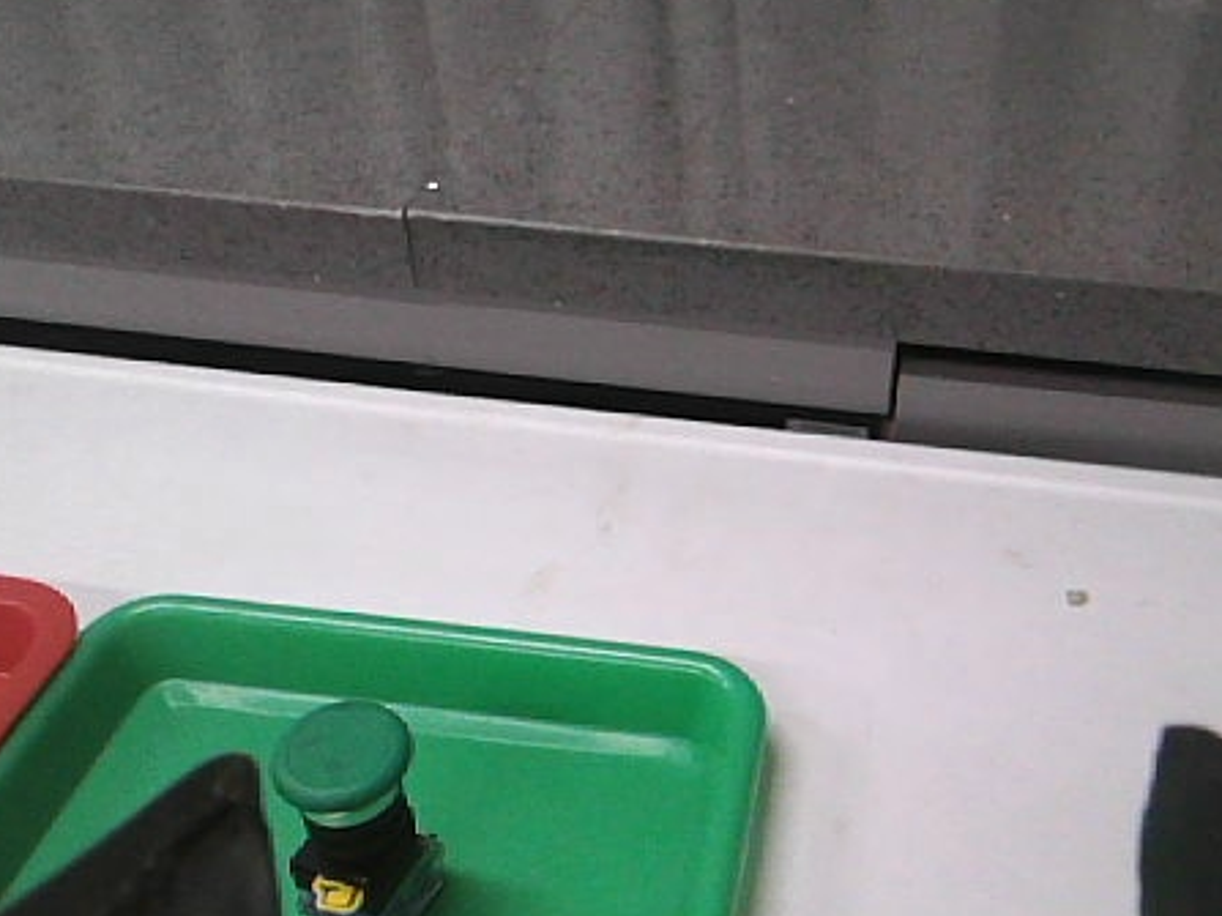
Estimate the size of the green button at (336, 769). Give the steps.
Physical size: about 3.6 cm
Edges: (304, 813), (384, 706)
Size in pixels = sqrt((384 - 304)^2 + (813 - 706)^2) = 134 px
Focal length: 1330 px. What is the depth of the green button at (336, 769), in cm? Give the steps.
Distance from the camera = focal length * physical size / size in pixels = 1330 * 3.6 / 134 = 35.7 cm
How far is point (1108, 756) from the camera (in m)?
0.470
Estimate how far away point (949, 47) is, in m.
0.754
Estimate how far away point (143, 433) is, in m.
0.630
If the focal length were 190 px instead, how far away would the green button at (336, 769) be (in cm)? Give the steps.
Distance from the camera = focal length * physical size / size in pixels = 190 * 3.6 / 134 = 5.1 cm
